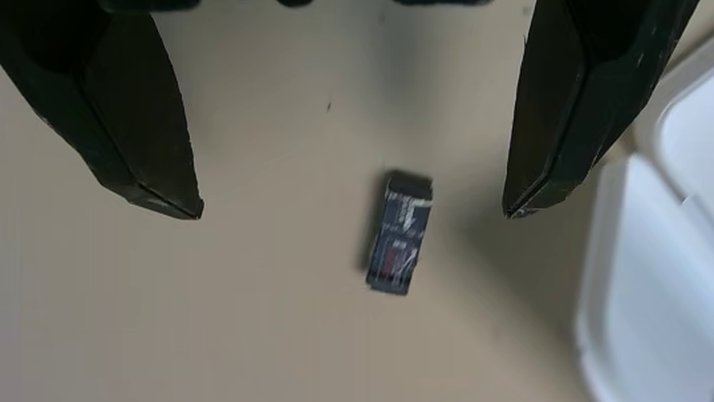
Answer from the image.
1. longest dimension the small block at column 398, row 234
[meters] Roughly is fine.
About 0.04m.
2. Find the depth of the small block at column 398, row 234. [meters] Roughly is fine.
About 0.18m.
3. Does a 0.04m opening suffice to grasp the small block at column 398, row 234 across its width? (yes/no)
Yes.
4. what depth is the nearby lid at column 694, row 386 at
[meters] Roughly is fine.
About 0.15m.
